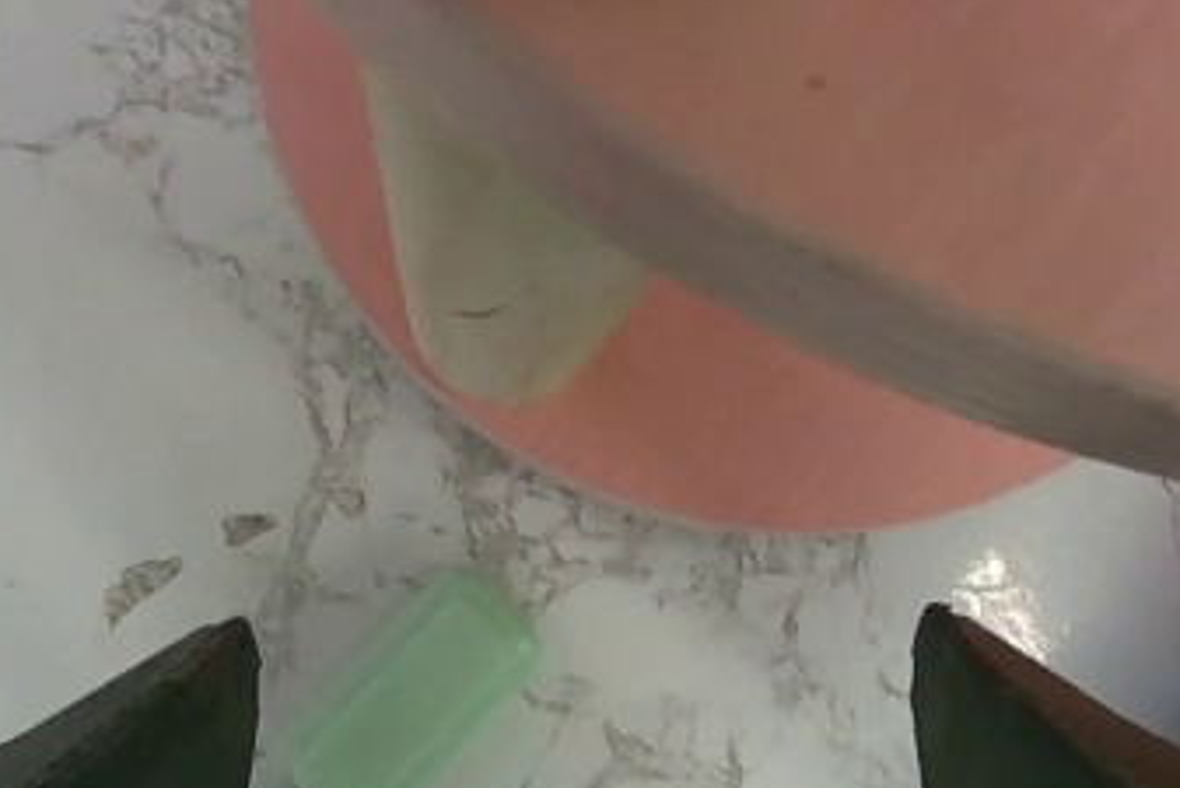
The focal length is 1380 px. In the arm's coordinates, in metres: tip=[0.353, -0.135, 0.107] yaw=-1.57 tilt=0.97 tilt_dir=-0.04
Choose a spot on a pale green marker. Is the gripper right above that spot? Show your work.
Pale green marker: pixel (453, 653)
Spot straight below the gripper: (554, 635)
Offset right in the picture: about -0.017 m
Offset up in the picture: about -0.002 m
Picture right, in the arm's axes = (cos(yaw), sin(yaw)) = (cos(-1.57), sin(-1.57)) = (0.001, -1.000)
Picture up, in the arm's axes = (-sin(yaw), cos(yaw)) = (1.000, 0.001)
Move = offset right * picture right + offset up * picture up = -0.017 * (0.001, -1.000) + (-0.002) * (1.000, 0.001) = (-0.002, 0.017) m
Goal = tip + move = (0.353, -0.135) + (-0.002, 0.017) = (0.351, -0.118) m
Distance to move = sqrt((-0.002)^2 + 0.017^2) = 0.017 m
Lined up (within 0.02 m)? 0.017 < 0.02, so yes
